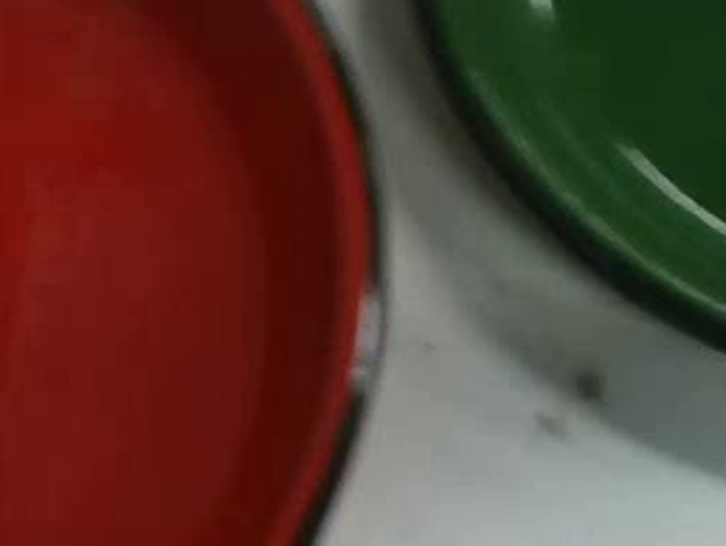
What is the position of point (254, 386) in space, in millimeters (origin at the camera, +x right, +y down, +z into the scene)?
(-21, 22, 335)

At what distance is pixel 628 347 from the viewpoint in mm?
335

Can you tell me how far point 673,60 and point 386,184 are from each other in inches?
2.57

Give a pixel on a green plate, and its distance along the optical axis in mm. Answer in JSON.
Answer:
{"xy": [713, 130], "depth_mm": 347}

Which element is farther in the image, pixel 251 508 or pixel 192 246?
pixel 192 246

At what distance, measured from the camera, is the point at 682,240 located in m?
0.332

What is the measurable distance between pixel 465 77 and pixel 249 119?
48mm

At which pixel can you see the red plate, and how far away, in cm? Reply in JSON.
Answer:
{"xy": [153, 271], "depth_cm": 35.0}

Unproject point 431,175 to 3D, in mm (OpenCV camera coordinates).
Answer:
(14, -20, 354)

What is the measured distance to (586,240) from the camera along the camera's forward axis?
316 mm

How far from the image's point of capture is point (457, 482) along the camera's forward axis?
32.8cm

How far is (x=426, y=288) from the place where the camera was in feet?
1.128

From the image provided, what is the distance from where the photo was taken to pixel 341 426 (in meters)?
0.302

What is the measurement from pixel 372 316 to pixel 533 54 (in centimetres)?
7.2

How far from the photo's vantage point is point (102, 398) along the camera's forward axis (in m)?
0.340

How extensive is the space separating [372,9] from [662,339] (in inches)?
3.84

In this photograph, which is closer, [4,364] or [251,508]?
[251,508]

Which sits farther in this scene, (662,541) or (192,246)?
(192,246)

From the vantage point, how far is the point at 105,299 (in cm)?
34.9
